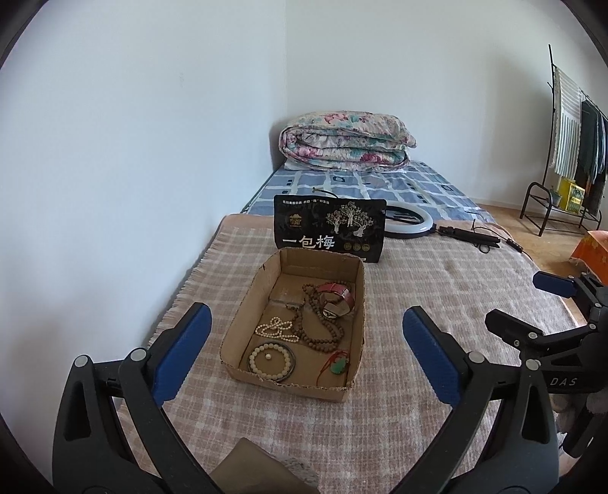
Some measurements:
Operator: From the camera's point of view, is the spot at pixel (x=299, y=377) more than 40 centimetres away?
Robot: No
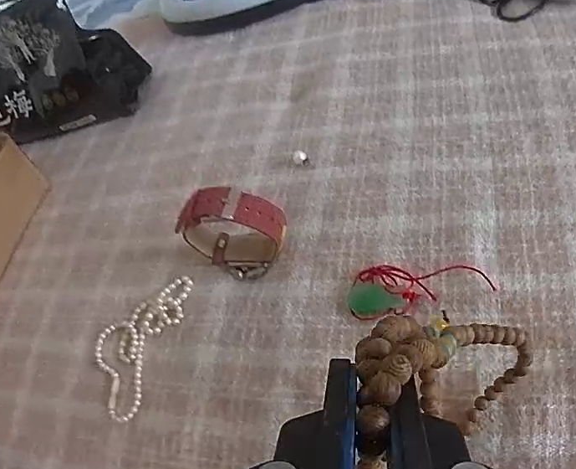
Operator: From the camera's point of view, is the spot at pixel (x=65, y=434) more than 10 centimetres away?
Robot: Yes
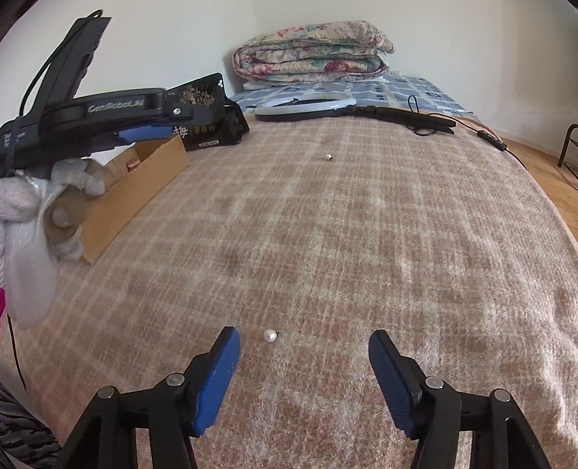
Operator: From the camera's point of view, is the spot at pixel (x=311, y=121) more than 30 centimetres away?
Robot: Yes
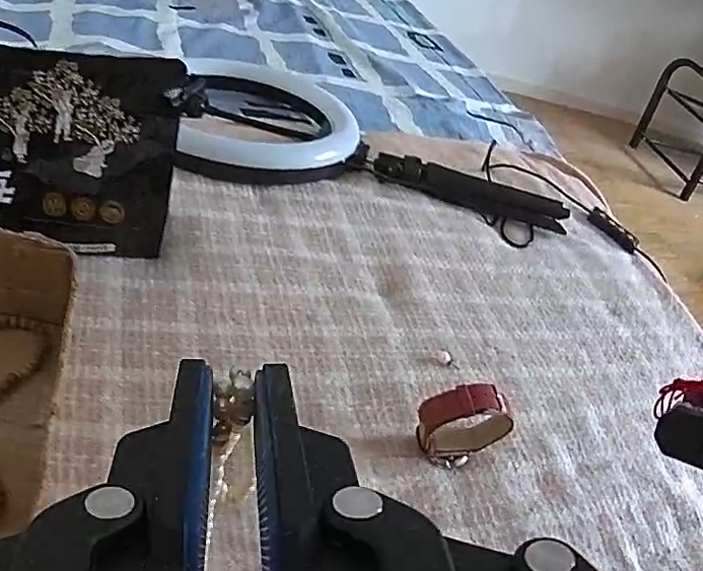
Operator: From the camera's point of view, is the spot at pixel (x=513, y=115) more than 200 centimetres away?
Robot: No
